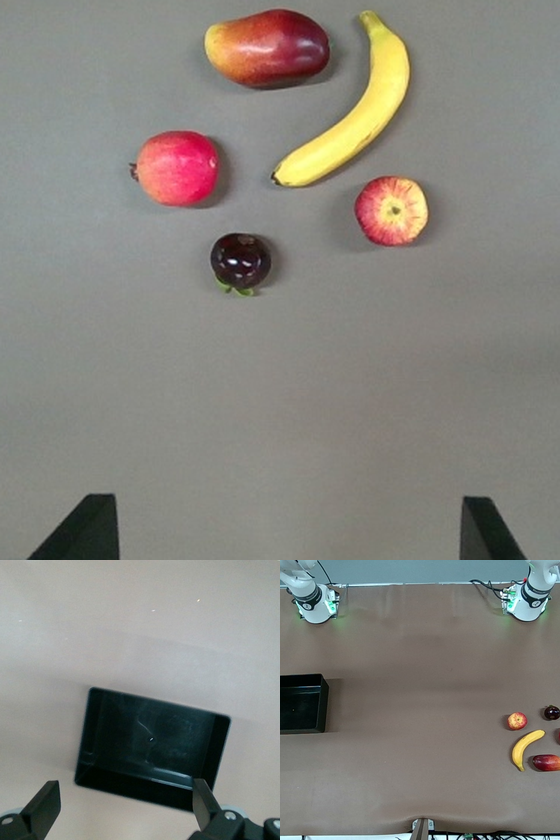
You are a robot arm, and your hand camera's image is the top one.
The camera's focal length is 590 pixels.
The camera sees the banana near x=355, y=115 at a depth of 0.570 m.
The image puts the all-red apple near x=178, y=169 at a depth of 0.556 m.
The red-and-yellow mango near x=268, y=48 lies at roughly 0.545 m from the camera.
